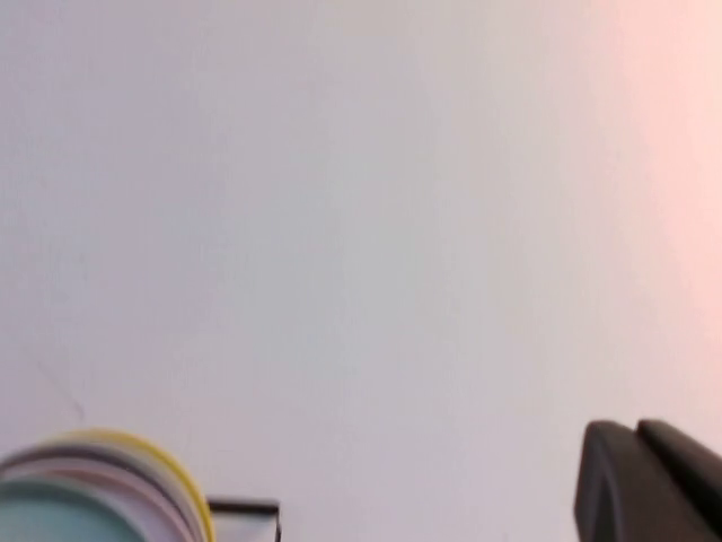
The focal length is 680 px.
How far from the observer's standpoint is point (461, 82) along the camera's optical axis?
45.7 centimetres

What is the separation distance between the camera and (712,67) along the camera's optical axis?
0.46 m

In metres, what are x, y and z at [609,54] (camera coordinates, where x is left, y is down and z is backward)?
(-0.172, -0.150, -0.460)

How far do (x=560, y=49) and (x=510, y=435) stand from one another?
256 mm

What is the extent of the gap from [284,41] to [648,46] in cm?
24.3

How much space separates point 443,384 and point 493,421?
38 mm

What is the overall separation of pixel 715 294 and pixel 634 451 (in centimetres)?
39.6

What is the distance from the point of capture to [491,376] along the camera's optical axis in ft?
1.41

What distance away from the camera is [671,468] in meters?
0.10

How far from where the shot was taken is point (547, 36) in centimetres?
46.0

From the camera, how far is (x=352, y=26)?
46.1cm

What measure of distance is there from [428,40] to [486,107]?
0.06 m

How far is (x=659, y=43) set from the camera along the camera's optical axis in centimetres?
46.1

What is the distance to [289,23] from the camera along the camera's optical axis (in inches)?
18.19

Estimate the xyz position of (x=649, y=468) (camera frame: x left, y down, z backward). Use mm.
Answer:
(-41, 26, -94)

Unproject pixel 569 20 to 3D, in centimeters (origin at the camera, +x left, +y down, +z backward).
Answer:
(-14.5, -17.3, -46.1)

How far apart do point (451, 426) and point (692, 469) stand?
13.27 inches

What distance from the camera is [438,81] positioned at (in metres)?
0.46
